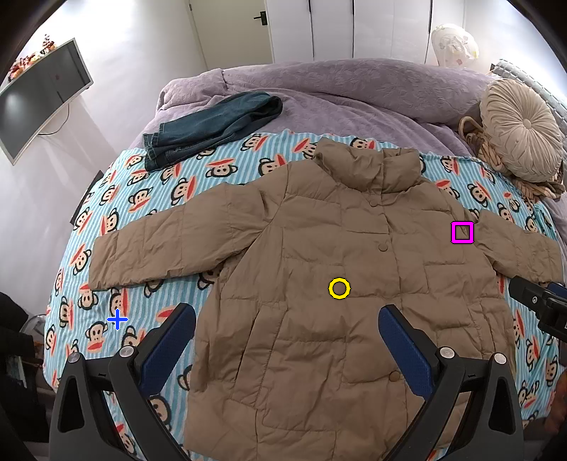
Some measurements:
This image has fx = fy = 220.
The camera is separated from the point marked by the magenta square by 13.1 inches.
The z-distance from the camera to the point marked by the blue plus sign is 12.4 inches.
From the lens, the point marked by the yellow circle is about 11.8 inches away.
